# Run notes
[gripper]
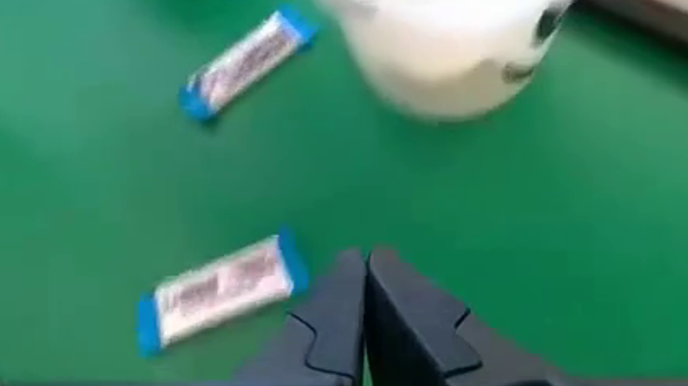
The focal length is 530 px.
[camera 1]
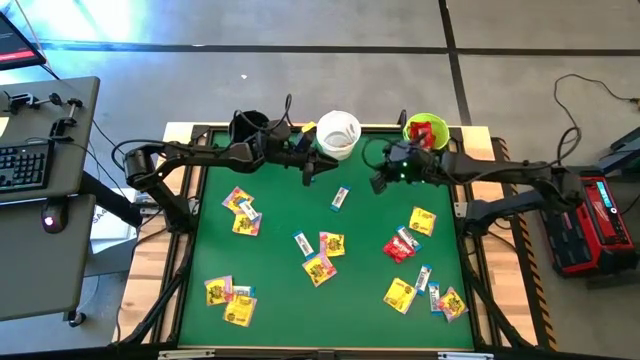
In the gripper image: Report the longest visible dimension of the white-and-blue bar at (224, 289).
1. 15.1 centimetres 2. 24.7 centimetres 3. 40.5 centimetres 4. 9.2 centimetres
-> 4.
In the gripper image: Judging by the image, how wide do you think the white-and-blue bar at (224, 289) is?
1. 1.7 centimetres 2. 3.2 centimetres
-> 2.
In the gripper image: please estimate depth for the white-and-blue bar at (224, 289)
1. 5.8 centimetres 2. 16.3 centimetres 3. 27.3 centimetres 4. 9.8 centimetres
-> 3.
